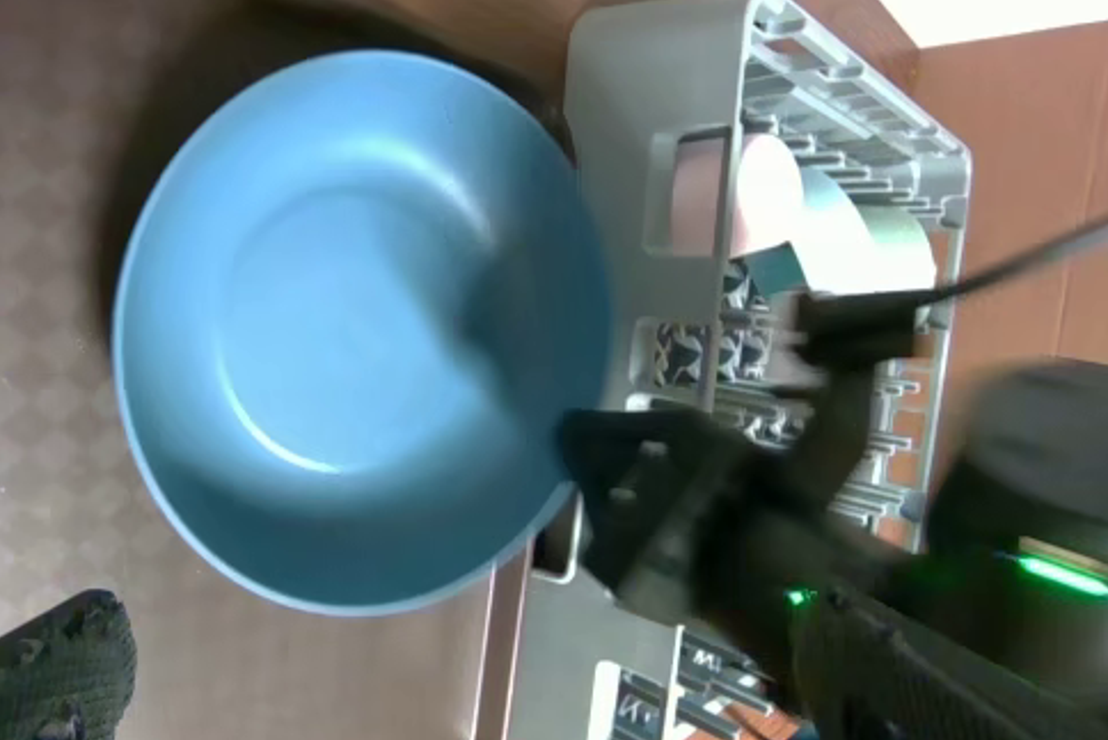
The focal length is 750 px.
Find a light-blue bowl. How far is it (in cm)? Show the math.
Location: (365, 312)
Edge pixels: (271, 599), (449, 64)
Apparent span = √((449 - 271)² + (599 - 64)²) = 564 px
Real span ≈ 21.4 cm
Distance from the camera = focal length × real span / apparent span = 750 × 21.4 / 564 = 28.5 cm
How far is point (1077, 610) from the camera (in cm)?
15.2
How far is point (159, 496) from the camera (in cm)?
24.4
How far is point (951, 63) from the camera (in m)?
0.82
